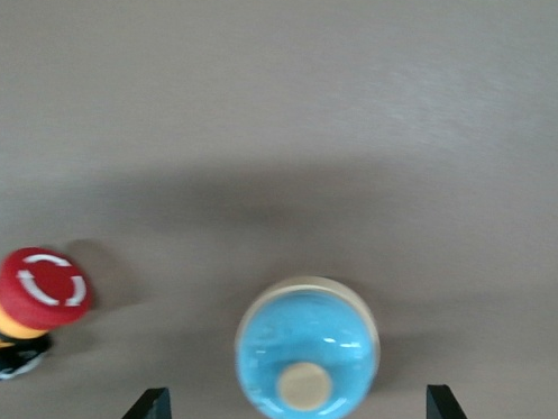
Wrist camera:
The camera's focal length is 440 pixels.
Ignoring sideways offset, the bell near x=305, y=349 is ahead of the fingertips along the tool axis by 1.1cm.
